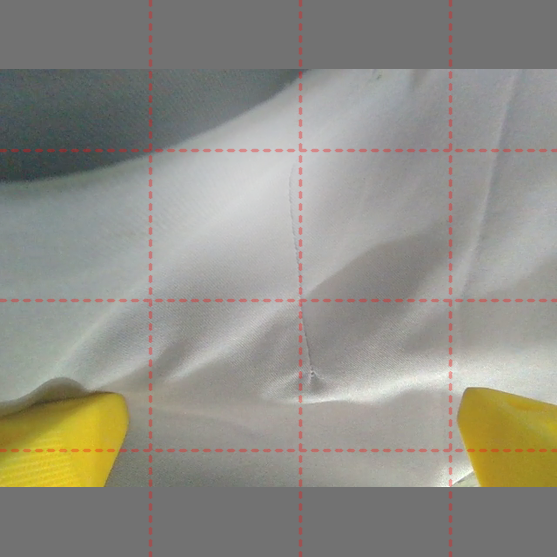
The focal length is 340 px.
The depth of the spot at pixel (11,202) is 2.6 inches.
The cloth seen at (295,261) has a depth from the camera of 4.0 inches.
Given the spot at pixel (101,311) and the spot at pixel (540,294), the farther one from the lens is the spot at pixel (540,294).
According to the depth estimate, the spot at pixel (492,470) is 3.1 inches from the camera.
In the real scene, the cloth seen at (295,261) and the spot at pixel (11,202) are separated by 2.7 inches, point to point.
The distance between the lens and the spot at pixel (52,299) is 3.0 inches.
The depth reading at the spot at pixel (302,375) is 4.8 inches.
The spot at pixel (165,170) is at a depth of 3.0 inches.
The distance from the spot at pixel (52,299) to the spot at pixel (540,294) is 6.6 inches.
